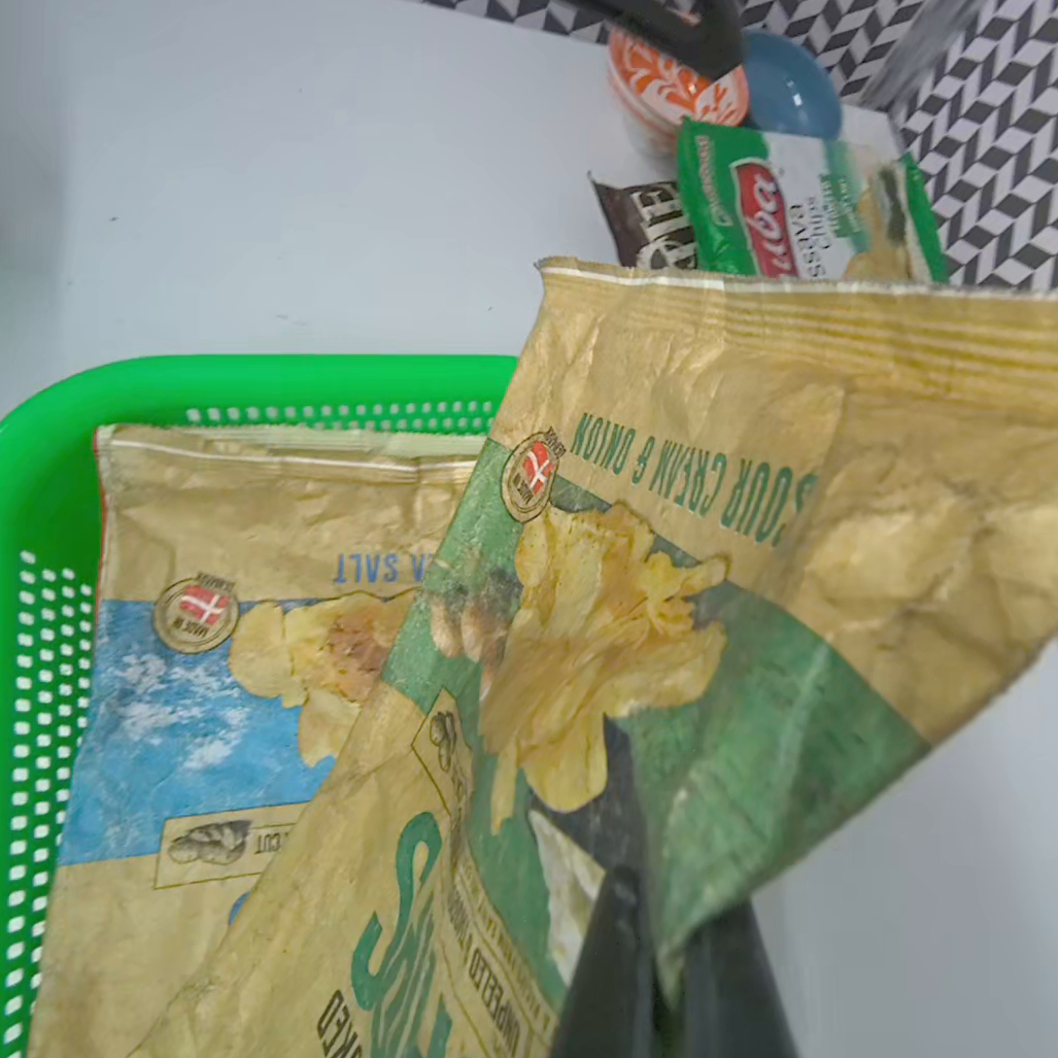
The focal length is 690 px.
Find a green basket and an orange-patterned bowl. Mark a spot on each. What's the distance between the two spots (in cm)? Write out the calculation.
Green basket: at (25, 521), depth ≈ 26.2 cm
Orange-patterned bowl: at (663, 96), depth ≈ 56.3 cm
Offset in the image plane ≈ 40.8 cm
Depth offset = 56.3 - 26.2 = 30.1 cm
Total distance = √(offset in the image plane² + depth offset²) = √(40.8² + 30.1²) = 50.7 cm
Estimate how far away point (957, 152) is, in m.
0.636
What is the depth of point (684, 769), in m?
0.080
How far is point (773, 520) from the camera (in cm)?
10.0
